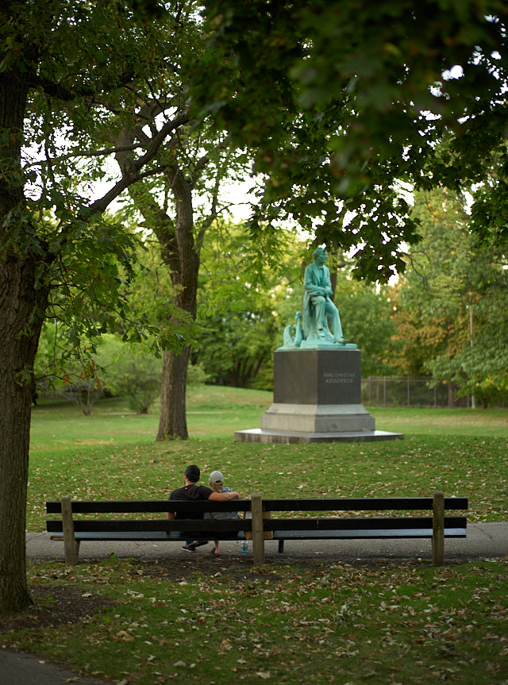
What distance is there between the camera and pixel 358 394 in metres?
19.6

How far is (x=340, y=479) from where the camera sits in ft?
42.9

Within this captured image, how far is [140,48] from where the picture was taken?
8.03 m

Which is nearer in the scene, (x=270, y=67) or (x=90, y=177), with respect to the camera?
(x=270, y=67)

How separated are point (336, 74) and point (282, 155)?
170cm

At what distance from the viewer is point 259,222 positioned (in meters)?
8.34

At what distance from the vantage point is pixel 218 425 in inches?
1215

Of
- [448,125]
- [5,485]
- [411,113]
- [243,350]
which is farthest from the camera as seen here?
[243,350]

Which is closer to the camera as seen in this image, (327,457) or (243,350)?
(327,457)

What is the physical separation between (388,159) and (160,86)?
271 cm

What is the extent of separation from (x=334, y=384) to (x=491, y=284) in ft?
40.5

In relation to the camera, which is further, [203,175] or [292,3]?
[203,175]

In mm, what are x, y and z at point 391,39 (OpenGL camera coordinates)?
(512, 1126, -2787)

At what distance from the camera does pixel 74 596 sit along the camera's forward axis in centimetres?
646

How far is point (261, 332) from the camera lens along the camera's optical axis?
64312 millimetres

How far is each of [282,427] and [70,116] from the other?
13.2 m

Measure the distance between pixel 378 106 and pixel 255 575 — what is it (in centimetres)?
592

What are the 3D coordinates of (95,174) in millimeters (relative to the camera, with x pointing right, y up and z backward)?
(-1558, 1656, -7383)

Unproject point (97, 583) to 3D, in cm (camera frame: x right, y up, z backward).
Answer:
(-146, -224, -698)

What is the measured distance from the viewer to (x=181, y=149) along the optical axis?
970 cm

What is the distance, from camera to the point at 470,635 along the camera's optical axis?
5516mm

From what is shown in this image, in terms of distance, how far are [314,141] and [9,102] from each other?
294 centimetres

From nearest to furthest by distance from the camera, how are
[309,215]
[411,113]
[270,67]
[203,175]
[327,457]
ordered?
[270,67], [411,113], [309,215], [327,457], [203,175]
